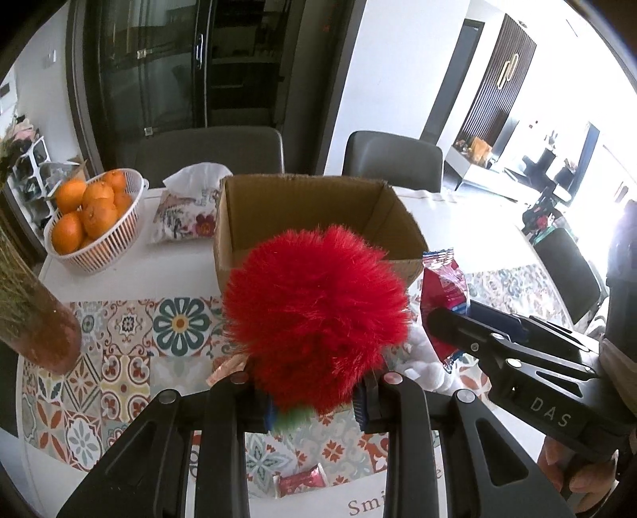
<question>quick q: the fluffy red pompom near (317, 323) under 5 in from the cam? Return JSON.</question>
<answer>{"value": true}</answer>
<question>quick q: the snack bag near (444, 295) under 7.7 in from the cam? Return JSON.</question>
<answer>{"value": true}</answer>
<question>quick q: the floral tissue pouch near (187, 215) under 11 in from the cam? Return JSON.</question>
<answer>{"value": false}</answer>
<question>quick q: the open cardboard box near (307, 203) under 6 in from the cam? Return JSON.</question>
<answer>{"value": false}</answer>
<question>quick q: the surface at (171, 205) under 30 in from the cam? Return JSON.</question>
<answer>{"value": true}</answer>
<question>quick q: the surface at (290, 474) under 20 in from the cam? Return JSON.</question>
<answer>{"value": true}</answer>
